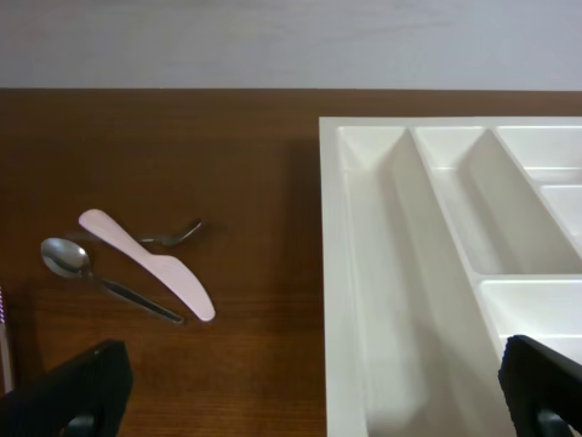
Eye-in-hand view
<question>Depth of point (73, 91) from the viewer?</question>
<answer>About 62.6 cm</answer>
<question>What distance separates point (109, 153) from the camera?</question>
<answer>About 47.5 cm</answer>
<question>between point (540, 247) and point (284, 123) which is further from camera</question>
<answer>Point (284, 123)</answer>
<question>How far does the camera sit from point (141, 356)?</question>
<answer>About 26.6 cm</answer>
<question>what is distance of point (252, 136) to the camera</question>
<answer>About 48.8 cm</answer>
